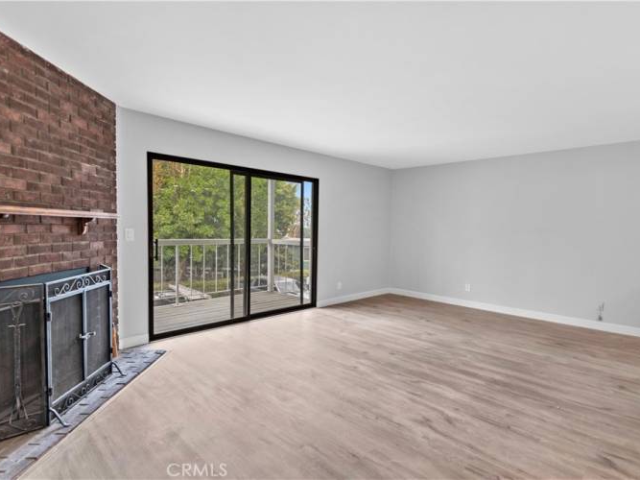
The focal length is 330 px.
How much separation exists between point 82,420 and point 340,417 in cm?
174

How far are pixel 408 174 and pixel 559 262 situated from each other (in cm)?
293

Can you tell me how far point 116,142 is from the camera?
3.38 meters

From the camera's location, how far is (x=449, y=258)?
20.1 ft

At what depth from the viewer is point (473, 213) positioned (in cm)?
584

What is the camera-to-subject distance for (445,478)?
1796 millimetres

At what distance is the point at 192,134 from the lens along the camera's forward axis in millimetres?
3929

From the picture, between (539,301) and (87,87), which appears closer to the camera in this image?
(87,87)

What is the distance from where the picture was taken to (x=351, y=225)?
6087 millimetres

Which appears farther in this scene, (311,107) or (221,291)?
(221,291)

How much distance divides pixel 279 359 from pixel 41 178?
252 centimetres

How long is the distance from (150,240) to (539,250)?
543cm

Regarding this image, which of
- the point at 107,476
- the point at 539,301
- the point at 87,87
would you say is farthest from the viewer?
the point at 539,301

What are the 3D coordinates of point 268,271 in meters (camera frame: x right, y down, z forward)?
(-0.86, 0.51, 5.48)

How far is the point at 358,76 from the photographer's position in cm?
262

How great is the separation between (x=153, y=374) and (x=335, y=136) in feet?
11.1

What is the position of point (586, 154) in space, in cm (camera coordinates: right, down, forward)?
(373, -120, 479)

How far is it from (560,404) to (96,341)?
146 inches

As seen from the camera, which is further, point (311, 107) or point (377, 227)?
point (377, 227)

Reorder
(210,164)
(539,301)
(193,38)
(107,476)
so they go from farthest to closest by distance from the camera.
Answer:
(539,301) → (210,164) → (193,38) → (107,476)

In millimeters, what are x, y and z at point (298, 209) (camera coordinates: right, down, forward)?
(-346, -490, 5407)

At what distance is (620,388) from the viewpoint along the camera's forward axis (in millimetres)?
2929

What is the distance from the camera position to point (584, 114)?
136 inches
